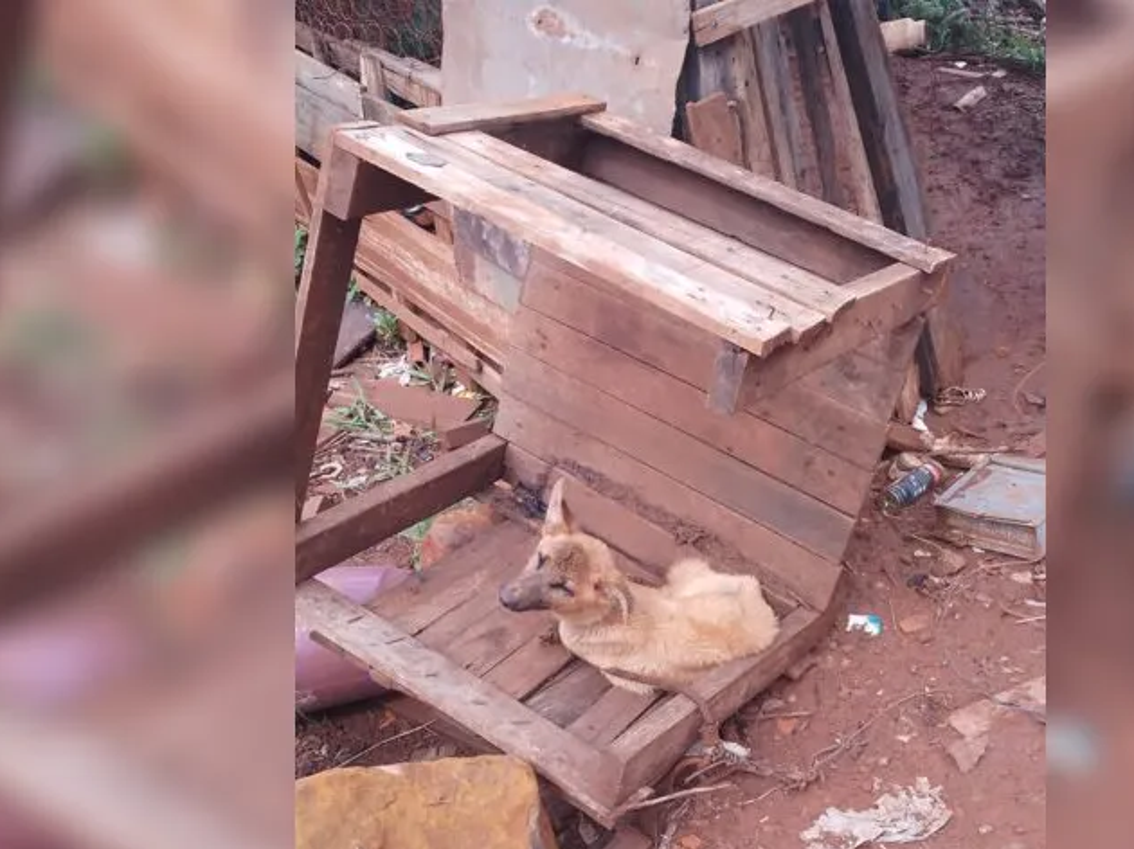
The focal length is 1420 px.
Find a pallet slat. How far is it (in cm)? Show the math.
Position in the image: (458, 697)
Opposite edges: (296, 592), (612, 794)
Span in pixels = sqrt((612 - 296)^2 + (794 - 592)^2) = 375 px
Physical span ≈ 69.2 cm
Depth = focal length * physical span / span in pixels = 1420 * 69.2 / 375 = 262.0 cm
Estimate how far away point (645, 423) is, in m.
3.117
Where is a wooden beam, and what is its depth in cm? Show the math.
Position in the image: (769, 191)
Opposite edges: (585, 116), (945, 263)
Span in pixels = sqrt((945 - 585)^2 + (263 - 116)^2) = 389 px
Physical span ≈ 75.9 cm
Depth = focal length * physical span / span in pixels = 1420 * 75.9 / 389 = 277.1 cm
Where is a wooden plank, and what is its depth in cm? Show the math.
Position in the image: (569, 236)
Opposite edges: (339, 132), (782, 340)
Span in pixels = sqrt((782 - 339)^2 + (340 - 132)^2) = 489 px
Physical span ≈ 82.1 cm
Depth = focal length * physical span / span in pixels = 1420 * 82.1 / 489 = 238.4 cm
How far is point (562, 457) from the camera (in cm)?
324.5
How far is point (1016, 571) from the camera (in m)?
3.196
